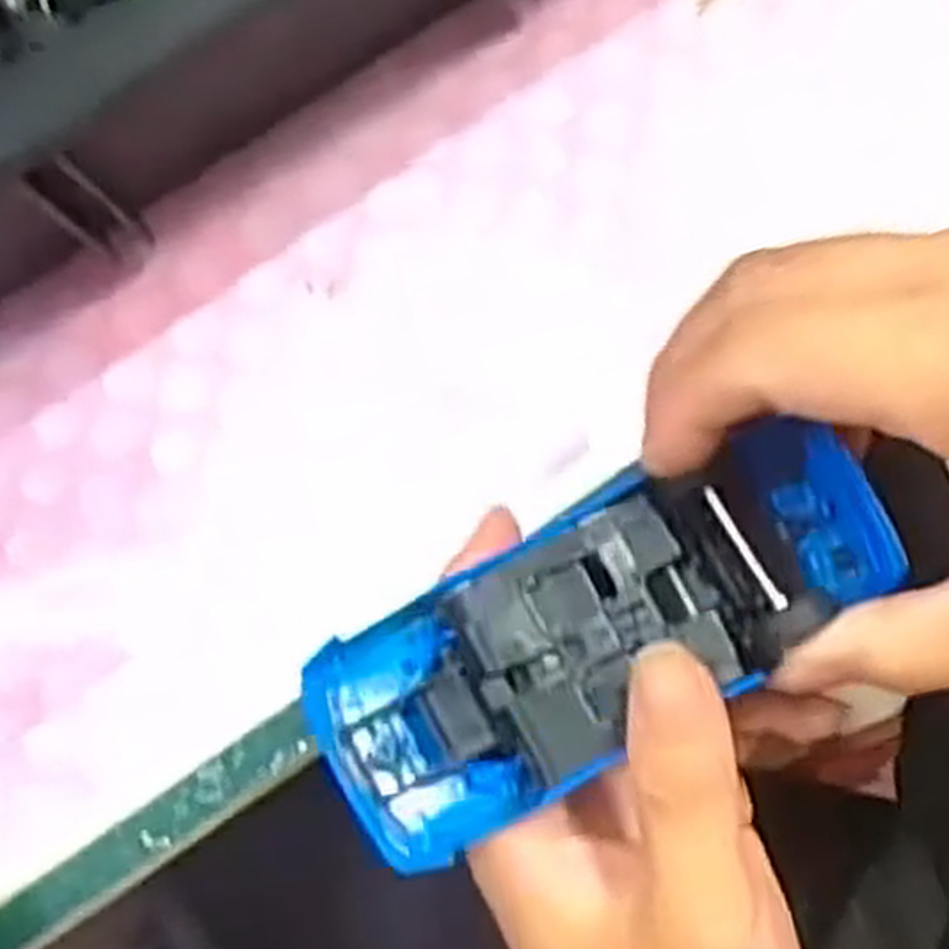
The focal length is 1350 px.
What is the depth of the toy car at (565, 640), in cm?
29.9
